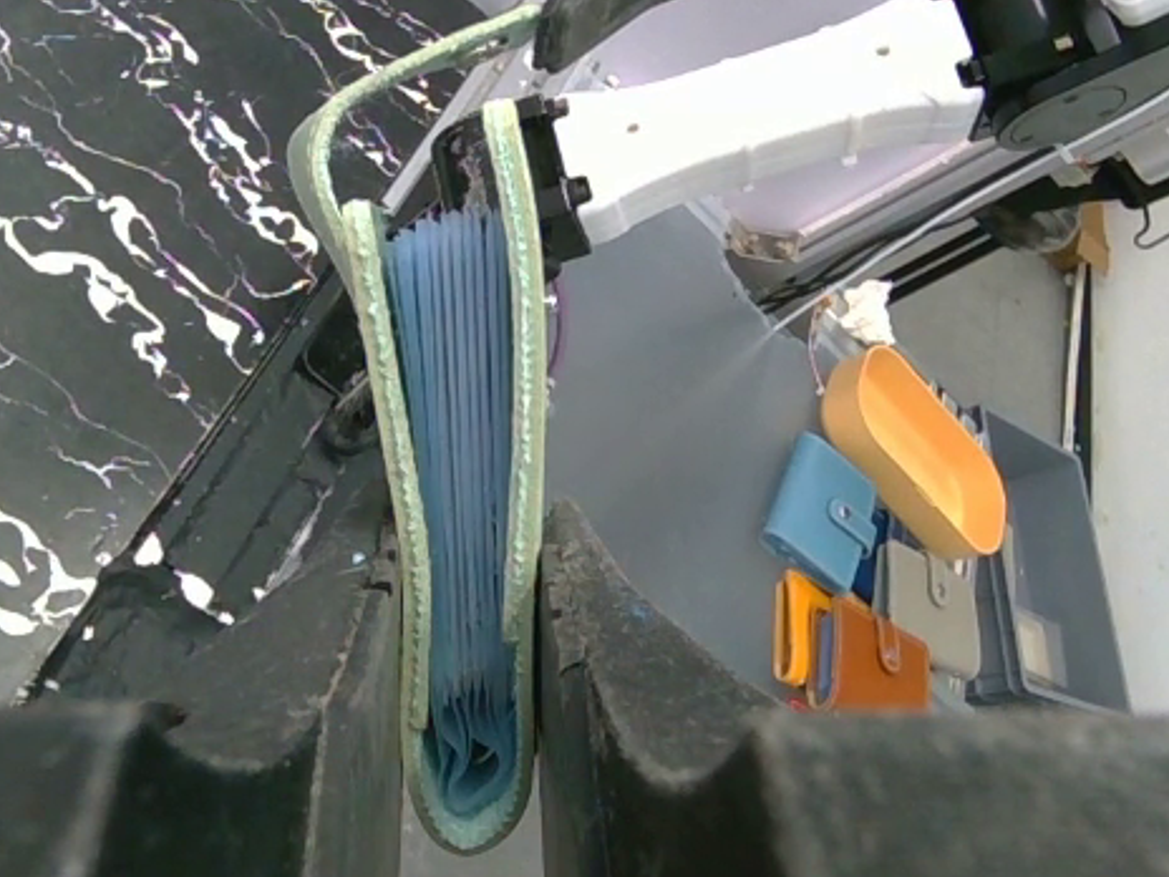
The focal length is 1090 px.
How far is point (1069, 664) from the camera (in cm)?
230.2
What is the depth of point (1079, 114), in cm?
50.6
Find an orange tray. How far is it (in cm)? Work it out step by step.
Pixel: (890, 424)
Edges: (840, 369), (998, 549)
Apparent span = √((998 − 840)² + (549 − 369)²) = 240 px
Real span ≈ 19.8 cm
Distance from the camera = focal length × real span / apparent span = 1090 × 19.8 / 240 = 89.9 cm
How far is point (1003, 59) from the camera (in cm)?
48.3
